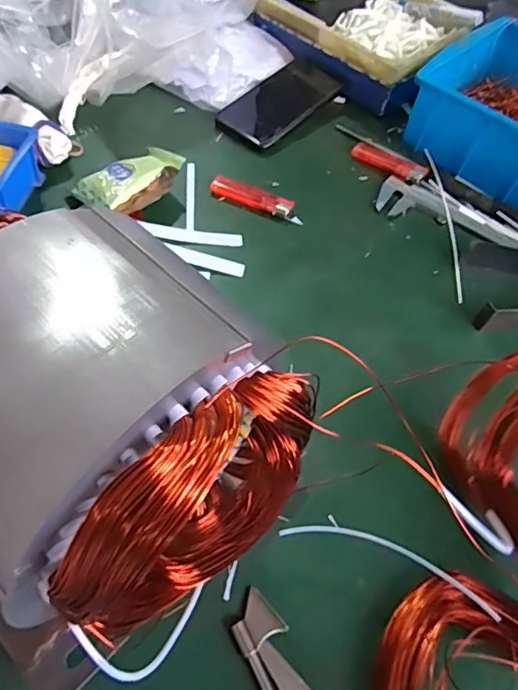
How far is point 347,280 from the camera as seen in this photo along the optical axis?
473 millimetres

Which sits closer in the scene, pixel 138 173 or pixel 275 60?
pixel 138 173

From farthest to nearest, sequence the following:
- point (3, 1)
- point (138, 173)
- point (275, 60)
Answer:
point (275, 60), point (3, 1), point (138, 173)

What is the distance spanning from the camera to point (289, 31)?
652 millimetres

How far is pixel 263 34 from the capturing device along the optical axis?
667 mm

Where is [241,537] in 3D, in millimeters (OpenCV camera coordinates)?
(-9, 98, 276)

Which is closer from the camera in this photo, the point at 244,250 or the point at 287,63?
the point at 244,250

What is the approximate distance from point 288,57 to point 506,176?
0.31 m

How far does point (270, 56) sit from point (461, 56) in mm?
226

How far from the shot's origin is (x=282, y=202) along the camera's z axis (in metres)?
0.51

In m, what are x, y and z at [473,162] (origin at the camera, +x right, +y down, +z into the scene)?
(0.230, -0.197, 0.566)

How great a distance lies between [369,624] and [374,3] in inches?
28.59

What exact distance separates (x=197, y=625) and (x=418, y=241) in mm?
390

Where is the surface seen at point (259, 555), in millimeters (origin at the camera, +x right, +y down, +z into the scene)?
(0, 132, 341)

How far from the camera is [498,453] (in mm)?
350

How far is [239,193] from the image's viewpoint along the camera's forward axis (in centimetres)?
51.9

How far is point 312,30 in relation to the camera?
0.63m

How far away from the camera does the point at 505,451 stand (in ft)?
1.15

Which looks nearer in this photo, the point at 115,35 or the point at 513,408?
the point at 513,408

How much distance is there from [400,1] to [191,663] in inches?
30.27

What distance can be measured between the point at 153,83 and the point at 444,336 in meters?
0.44

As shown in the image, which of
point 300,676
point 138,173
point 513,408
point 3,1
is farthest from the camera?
point 3,1

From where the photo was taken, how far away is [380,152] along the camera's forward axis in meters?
0.58
